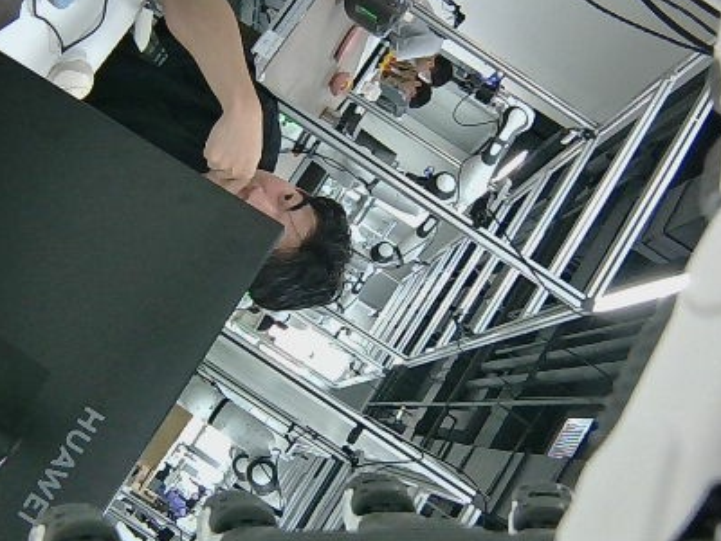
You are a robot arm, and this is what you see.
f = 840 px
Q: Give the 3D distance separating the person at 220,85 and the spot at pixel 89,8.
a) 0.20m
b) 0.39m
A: a) 0.20m
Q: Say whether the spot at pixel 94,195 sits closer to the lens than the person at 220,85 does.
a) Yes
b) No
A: a) Yes
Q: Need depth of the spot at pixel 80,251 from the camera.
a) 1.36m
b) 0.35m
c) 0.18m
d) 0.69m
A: d) 0.69m
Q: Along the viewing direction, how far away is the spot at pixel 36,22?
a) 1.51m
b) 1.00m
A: b) 1.00m
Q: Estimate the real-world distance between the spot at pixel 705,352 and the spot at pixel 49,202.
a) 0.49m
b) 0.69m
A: b) 0.69m
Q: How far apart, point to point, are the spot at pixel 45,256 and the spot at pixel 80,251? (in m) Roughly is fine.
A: 0.03m.
